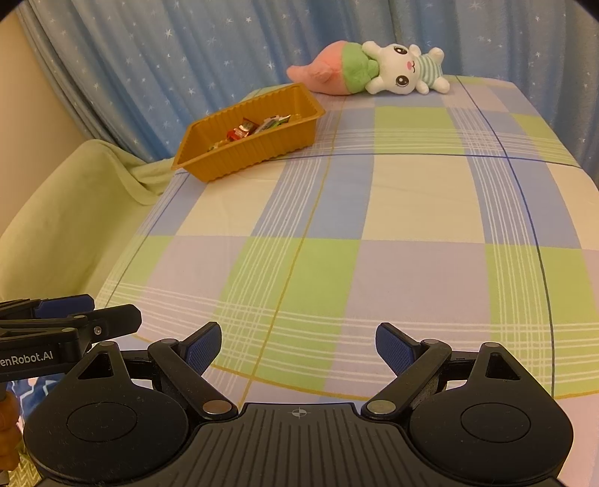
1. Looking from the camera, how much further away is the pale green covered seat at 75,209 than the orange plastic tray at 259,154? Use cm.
49.8cm
